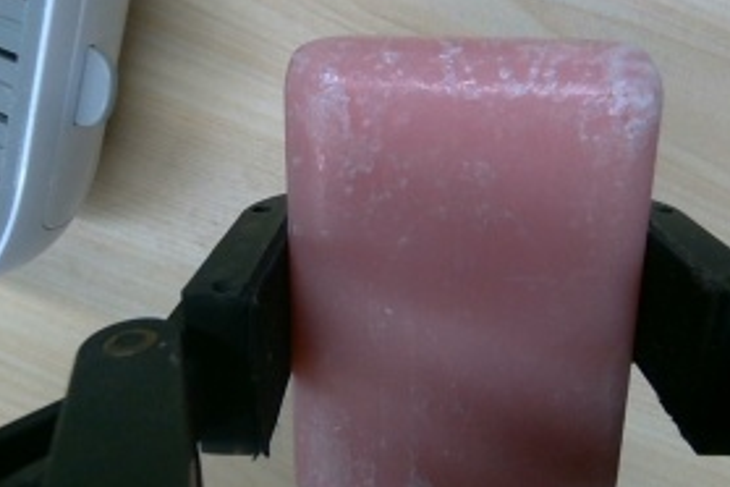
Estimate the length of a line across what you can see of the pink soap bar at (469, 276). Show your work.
True size ~ 4.9 cm
Edges: (291, 276), (639, 276)
Size in the image = 639 - 291 = 348 px
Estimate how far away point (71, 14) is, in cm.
14.2
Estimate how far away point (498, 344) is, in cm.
7.9
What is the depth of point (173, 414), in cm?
5.7
